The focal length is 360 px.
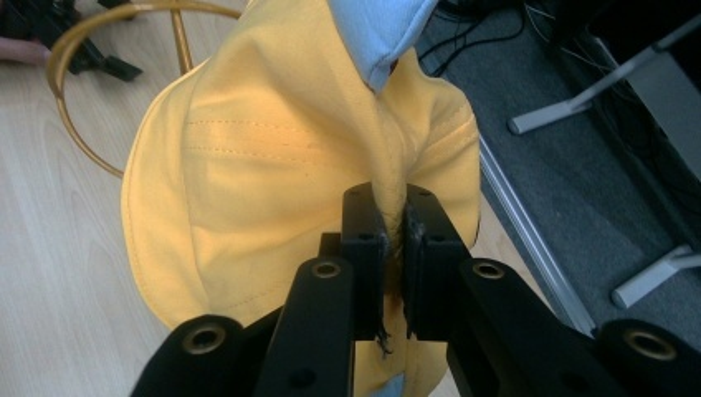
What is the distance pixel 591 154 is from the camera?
1538 millimetres

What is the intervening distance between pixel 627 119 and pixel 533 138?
2.038ft

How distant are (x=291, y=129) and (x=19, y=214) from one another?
39.2 cm

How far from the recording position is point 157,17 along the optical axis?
479 mm

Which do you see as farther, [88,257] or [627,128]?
[627,128]

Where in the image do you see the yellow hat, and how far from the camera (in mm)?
[273, 166], 127 mm

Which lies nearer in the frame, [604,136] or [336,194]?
[336,194]

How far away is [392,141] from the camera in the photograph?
9.5cm

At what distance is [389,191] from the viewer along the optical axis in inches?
3.79

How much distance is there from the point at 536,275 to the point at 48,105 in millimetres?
1353

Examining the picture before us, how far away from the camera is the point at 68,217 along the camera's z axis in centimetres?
36.9

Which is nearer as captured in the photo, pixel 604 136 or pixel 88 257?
pixel 88 257

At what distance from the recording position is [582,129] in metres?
1.58

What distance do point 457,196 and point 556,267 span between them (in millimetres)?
1347

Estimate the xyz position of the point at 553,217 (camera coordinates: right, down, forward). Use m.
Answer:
(0.771, 0.074, 1.357)

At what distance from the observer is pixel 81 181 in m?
0.38

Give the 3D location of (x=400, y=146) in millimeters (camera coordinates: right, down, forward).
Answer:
(14, -14, 97)

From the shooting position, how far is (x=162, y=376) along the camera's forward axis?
0.167 ft
